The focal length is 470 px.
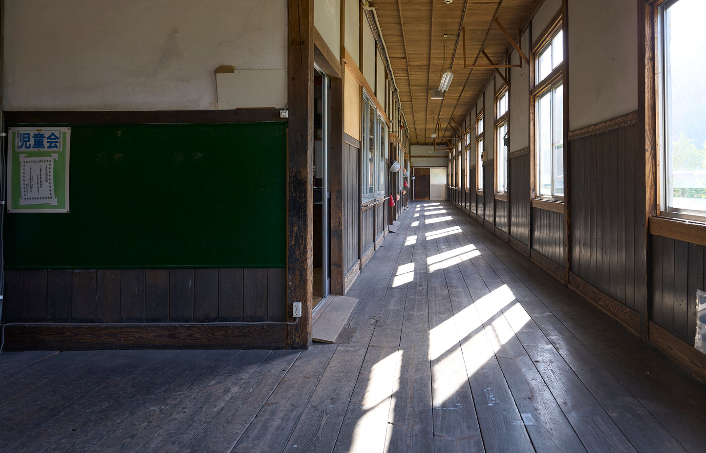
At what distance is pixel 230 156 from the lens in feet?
9.96

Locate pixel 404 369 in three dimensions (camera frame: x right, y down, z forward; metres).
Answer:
(0.30, 0.82, 2.72)

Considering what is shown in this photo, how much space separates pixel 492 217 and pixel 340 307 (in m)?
7.17

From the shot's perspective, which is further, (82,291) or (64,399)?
(82,291)

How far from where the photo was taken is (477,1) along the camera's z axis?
6230mm

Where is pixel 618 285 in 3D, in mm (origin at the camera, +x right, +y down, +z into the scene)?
(2053, 454, 3654)

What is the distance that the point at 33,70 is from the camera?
300 centimetres

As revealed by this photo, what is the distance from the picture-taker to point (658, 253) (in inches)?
118

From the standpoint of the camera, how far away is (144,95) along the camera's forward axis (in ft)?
9.84

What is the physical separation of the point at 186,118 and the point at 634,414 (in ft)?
9.60

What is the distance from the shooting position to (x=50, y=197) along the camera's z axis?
3.04 meters

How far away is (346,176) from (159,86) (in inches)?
84.5

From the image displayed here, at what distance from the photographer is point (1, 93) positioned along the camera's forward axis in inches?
117

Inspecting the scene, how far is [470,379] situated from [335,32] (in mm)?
3153

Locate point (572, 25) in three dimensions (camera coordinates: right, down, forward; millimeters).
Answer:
(2189, -2004, 4703)

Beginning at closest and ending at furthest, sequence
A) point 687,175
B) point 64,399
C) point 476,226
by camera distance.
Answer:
1. point 64,399
2. point 687,175
3. point 476,226

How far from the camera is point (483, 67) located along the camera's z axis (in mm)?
7883

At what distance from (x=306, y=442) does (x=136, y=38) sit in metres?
2.60

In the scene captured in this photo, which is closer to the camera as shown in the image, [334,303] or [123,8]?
[123,8]

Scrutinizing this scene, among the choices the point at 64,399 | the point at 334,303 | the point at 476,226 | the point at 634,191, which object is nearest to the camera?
the point at 64,399

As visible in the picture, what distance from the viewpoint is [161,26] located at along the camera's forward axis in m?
2.97

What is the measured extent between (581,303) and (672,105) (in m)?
1.91

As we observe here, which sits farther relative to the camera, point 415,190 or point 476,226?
point 415,190
